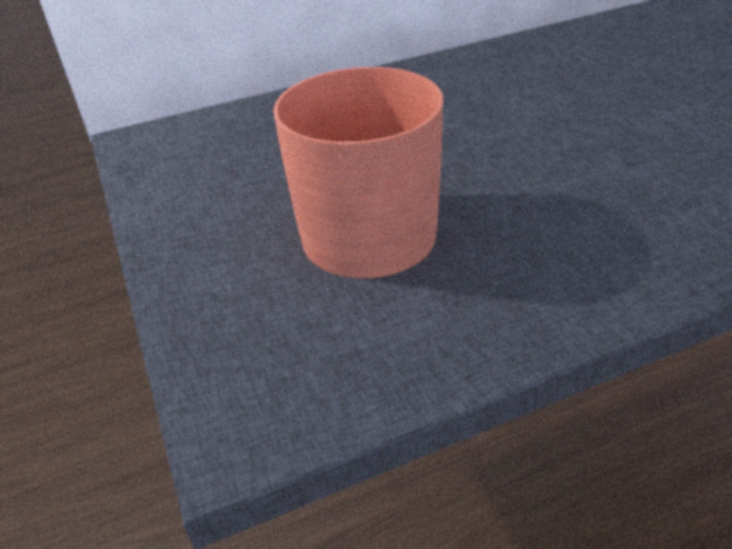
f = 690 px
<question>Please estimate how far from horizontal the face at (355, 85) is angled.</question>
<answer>about 89°</answer>
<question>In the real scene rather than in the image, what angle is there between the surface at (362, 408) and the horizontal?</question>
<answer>about 0°</answer>
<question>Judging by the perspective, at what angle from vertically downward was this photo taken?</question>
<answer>about 50°</answer>
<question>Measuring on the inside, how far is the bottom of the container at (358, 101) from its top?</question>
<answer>about 119 mm</answer>
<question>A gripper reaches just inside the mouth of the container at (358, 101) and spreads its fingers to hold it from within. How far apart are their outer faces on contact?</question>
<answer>about 120 mm</answer>
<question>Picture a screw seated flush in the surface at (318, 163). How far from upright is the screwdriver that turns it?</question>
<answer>about 89°</answer>
